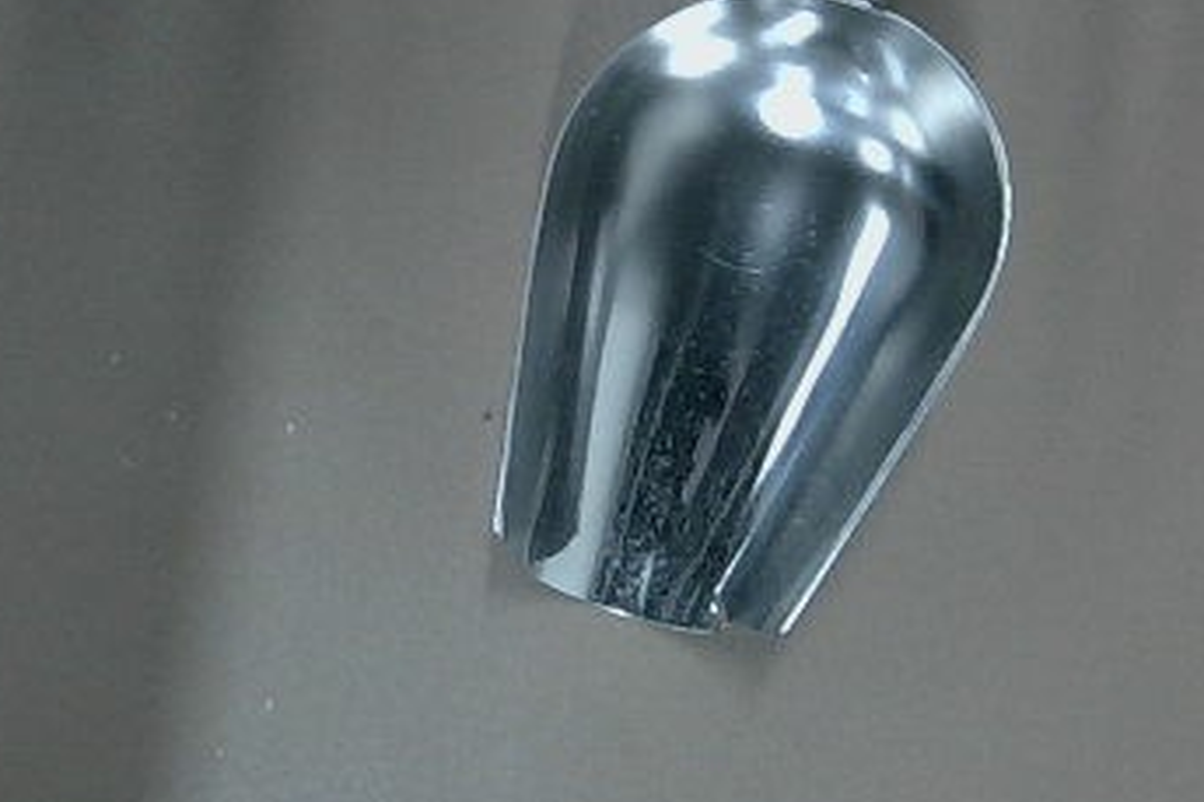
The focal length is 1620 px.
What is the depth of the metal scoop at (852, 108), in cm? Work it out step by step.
True span ≈ 7.9 cm
Edges: (682, 11), (1010, 199)
Span in the image = √((1010 - 682)² + (199 - 11)²) = 378 px
Distance = focal length · true span / span in the image = 1620 · 7.9 / 378 = 33.9 cm
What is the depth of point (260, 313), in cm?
37.5
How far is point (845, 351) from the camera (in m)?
0.352
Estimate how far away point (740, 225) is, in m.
0.355
